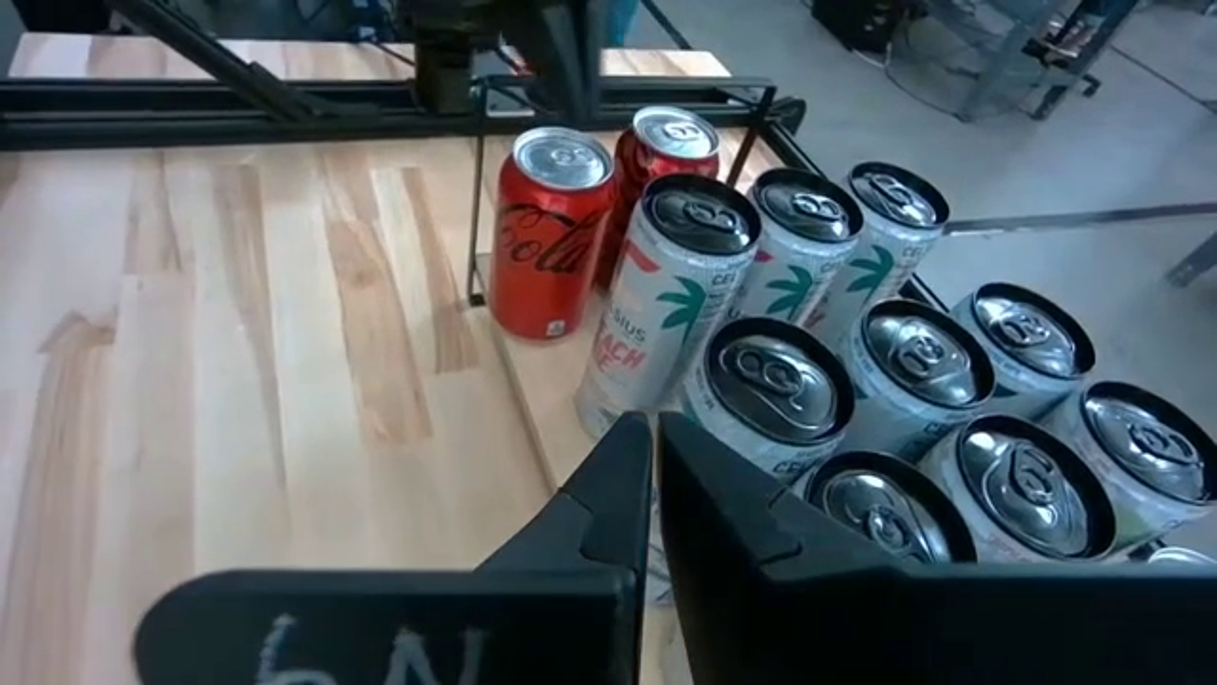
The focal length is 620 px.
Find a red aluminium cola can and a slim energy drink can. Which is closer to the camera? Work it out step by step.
Red aluminium cola can: at (556, 189), depth ≈ 31.8 cm
Slim energy drink can: at (1033, 339), depth ≈ 25.7 cm
Depths: 25.7 < 31.8
Closer to the camera: slim energy drink can
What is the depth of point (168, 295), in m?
0.42
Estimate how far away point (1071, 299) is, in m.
2.16
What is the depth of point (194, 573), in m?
0.32
